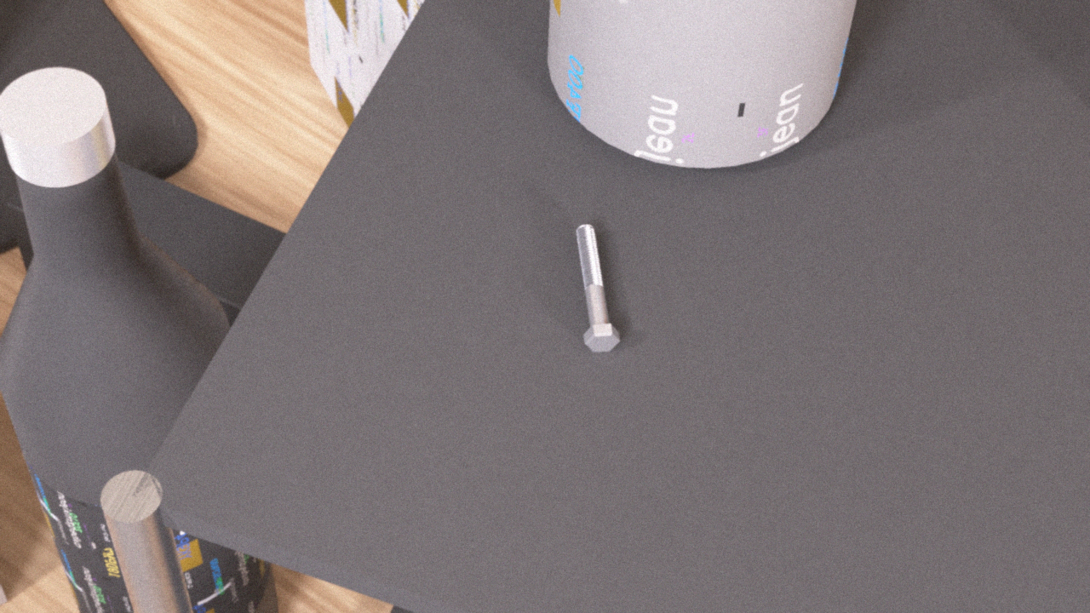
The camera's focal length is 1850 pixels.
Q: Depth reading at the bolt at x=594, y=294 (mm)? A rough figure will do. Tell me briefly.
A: It's roughly 473 millimetres from the lens.
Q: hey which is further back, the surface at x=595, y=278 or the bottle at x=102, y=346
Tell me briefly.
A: Looks like the bottle at x=102, y=346.
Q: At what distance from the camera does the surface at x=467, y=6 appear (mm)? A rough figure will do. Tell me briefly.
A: Its depth is about 545 millimetres.
